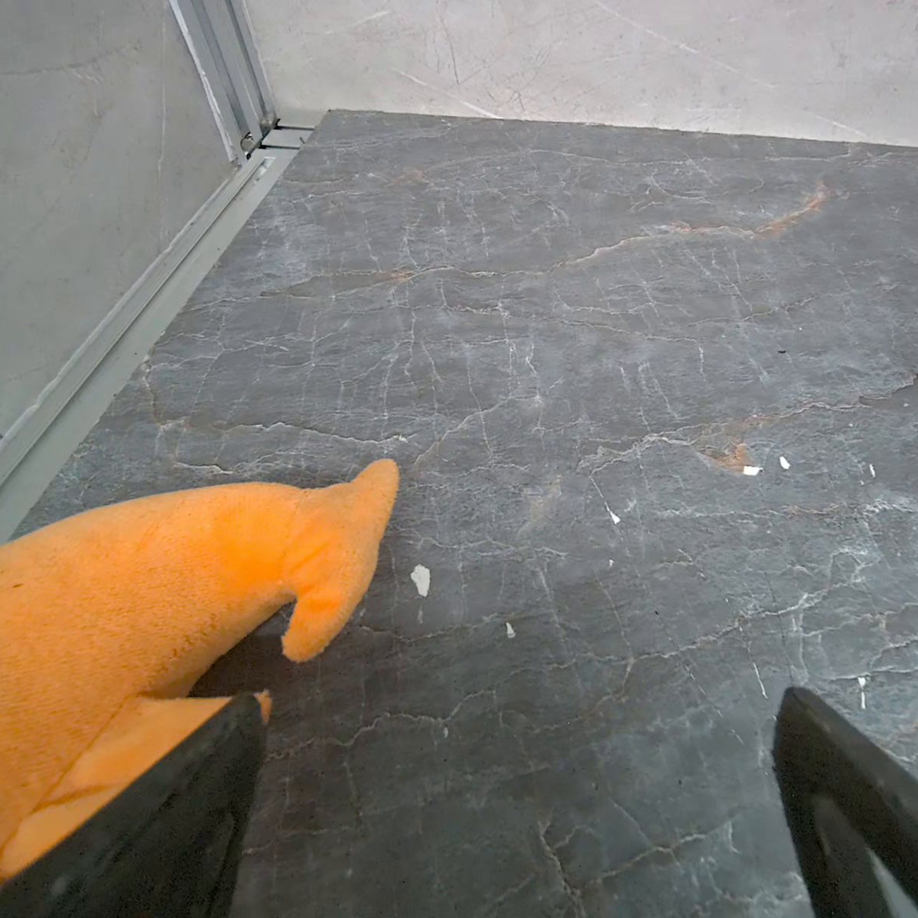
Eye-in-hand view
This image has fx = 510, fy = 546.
teleop check: sideways distance from claw to the orange plush fish at (x=66, y=604)? A rough figure will do.
left 0.10 metres
